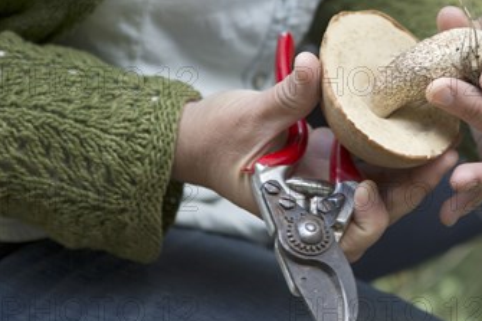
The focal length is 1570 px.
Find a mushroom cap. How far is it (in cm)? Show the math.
Pixel: (357, 84)
Edges: (334, 16), (415, 166)
Span in pixels = √((415 − 334)² + (166 − 16)²) = 170 px
Physical span ≈ 10.3 cm
Distance from the camera = focal length × physical span ÷ span in pixels = 1570 × 10.3 ÷ 170 = 95.1 cm
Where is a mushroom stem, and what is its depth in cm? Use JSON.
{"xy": [446, 64], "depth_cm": 94.6}
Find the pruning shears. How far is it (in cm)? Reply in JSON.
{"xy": [310, 220], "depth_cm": 92.4}
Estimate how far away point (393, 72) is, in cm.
94.8
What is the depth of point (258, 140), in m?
0.943
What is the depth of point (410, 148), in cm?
93.5
